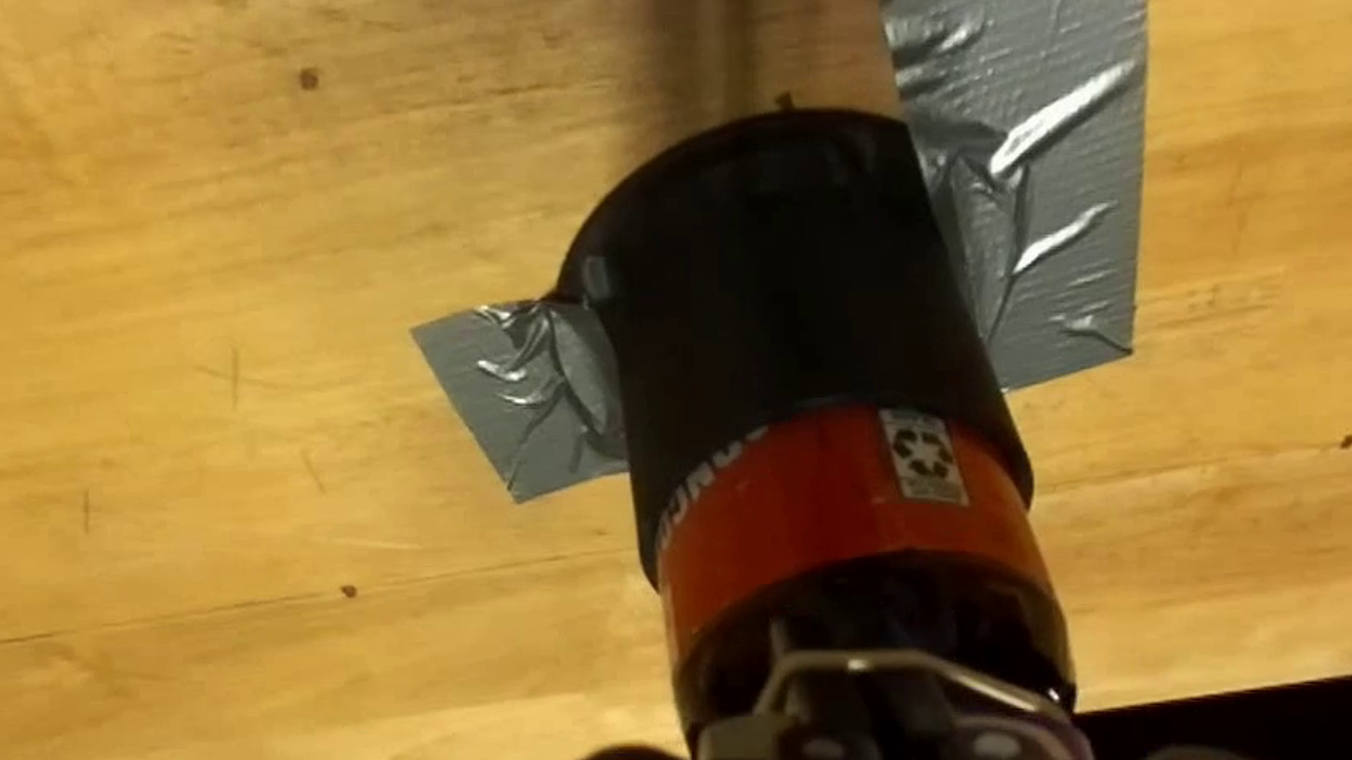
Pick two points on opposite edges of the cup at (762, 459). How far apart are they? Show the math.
Actual size ≈ 7.1 cm
Edge pixels: (634, 501), (997, 385)
Size in pixels = sqrt((997 - 634)^2 + (501 - 385)^2) = 381 px
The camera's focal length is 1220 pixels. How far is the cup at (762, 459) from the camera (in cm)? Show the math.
Distance from the camera = focal length * actual size / size in pixels = 1220 * 7.1 / 381 = 22.7 cm
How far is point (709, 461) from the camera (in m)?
0.22
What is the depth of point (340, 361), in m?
0.29
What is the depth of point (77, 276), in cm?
26.4
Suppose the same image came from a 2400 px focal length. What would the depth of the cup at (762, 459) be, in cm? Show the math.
Distance from the camera = focal length * actual size / size in pixels = 2400 * 7.1 / 381 = 44.7 cm
